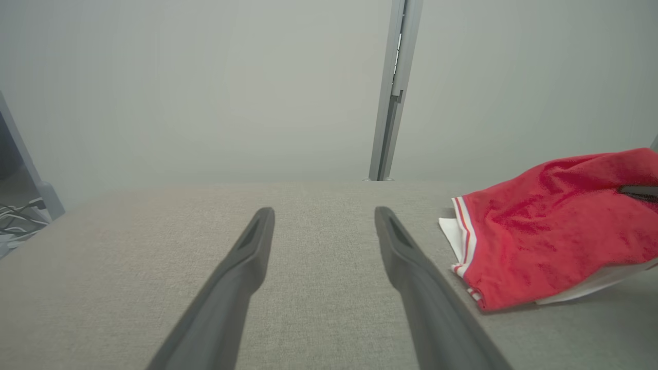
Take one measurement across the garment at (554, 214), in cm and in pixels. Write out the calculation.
Physical span: about 14.0 cm
Edges: (541, 164), (576, 298)
Span in pixels = sqrt((576 - 541)^2 + (298 - 164)^2) = 138 px
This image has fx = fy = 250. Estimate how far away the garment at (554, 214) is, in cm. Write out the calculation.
Distance from the camera = focal length * physical span / span in pixels = 250 * 14.0 / 138 = 25.4 cm
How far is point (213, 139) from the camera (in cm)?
68.2
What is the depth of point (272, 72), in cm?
62.3
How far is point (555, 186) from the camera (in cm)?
26.2
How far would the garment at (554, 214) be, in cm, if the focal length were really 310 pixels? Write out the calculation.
Distance from the camera = focal length * physical span / span in pixels = 310 * 14.0 / 138 = 31.4 cm
